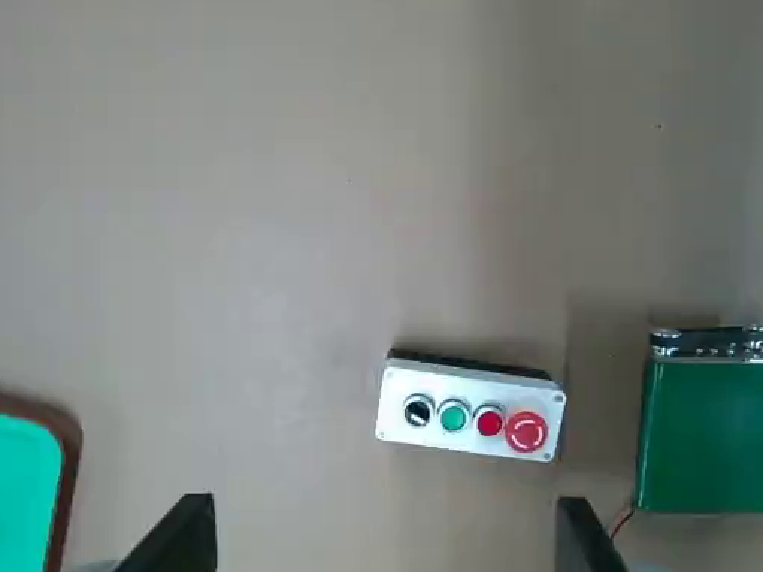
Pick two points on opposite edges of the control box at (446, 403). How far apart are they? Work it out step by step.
Actual size ≈ 16.9 cm
Opposite edges: (381, 394), (562, 419)
Size in pixels = √((562 - 381)² + (419 - 394)²) = 183 px
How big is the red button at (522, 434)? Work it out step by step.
Actual size ≈ 3.8 cm
Opposite edges: (511, 446), (540, 417)
Size in pixels = √((540 - 511)² + (446 - 417)²) = 41 px
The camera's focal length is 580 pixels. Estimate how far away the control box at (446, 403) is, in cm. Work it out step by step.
Depth = focal length × actual size / size in pixels = 580 × 16.9 / 183 = 53.6 cm
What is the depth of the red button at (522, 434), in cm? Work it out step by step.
Depth = focal length × actual size / size in pixels = 580 × 3.8 / 41 = 53.8 cm
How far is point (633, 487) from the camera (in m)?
0.62
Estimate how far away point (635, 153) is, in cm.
55.7
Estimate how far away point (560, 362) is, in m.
0.60
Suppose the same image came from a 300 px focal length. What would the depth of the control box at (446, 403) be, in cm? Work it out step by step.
Depth = focal length × actual size / size in pixels = 300 × 16.9 / 183 = 27.7 cm
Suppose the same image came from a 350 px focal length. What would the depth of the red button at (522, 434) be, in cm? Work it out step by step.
Depth = focal length × actual size / size in pixels = 350 × 3.8 / 41 = 32.4 cm
